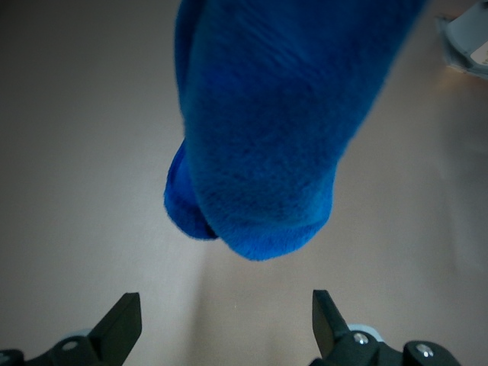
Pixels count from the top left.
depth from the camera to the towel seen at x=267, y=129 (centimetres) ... 12.1
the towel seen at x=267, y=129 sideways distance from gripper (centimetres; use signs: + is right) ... 1.9
